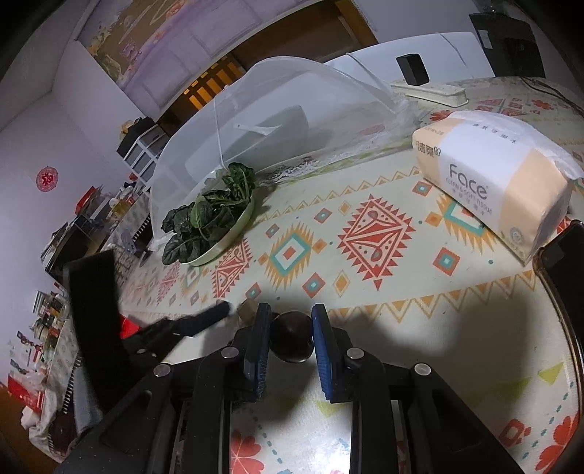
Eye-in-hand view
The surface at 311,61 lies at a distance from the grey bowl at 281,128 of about 12.1 cm.
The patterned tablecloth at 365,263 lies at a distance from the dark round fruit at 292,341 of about 10.0 cm.
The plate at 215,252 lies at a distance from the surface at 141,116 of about 168.5 cm.
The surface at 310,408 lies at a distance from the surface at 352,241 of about 14.4 cm.
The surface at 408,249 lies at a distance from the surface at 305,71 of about 28.9 cm.
